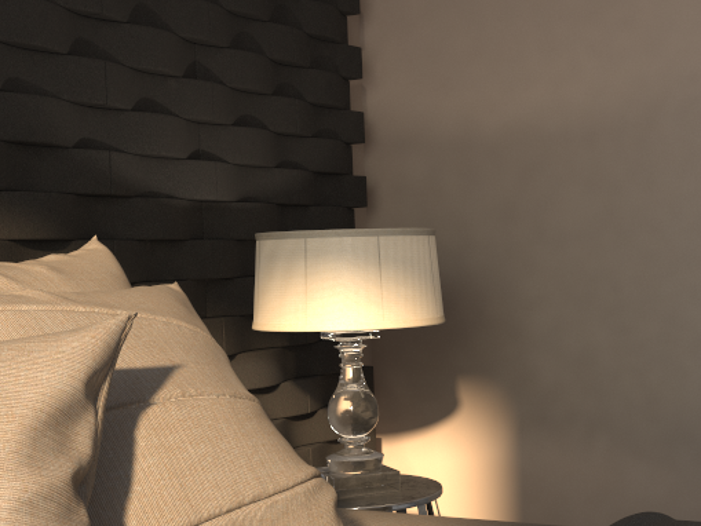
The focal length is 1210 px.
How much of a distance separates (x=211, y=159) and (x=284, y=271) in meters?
0.54

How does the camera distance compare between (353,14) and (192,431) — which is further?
(353,14)

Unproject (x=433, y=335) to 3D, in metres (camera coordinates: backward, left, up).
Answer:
(-3.91, -0.27, -0.23)

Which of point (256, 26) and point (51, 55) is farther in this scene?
point (256, 26)

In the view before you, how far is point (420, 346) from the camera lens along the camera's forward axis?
394 cm

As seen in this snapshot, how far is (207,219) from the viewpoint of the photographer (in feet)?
10.4

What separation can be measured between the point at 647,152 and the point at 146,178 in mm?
1483

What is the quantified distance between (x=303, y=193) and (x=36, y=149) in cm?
101

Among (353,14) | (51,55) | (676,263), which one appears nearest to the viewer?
(51,55)

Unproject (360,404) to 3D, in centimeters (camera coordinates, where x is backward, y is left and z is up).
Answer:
(-290, -2, -34)

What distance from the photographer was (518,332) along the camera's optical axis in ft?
12.3

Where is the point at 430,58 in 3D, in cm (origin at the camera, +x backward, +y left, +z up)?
(-390, -26, 65)

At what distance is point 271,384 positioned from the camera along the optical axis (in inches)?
131

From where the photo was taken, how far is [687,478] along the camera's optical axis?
11.5 feet

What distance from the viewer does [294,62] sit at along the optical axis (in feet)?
11.5

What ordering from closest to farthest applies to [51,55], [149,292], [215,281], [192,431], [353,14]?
[192,431] < [149,292] < [51,55] < [215,281] < [353,14]

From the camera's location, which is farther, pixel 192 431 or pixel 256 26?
pixel 256 26

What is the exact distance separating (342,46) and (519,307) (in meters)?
0.97

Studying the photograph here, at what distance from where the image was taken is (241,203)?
10.7 ft

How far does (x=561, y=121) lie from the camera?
3.68m

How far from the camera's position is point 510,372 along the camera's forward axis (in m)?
3.78

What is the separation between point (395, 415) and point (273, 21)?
4.37 feet

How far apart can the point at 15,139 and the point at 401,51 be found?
1.68 meters
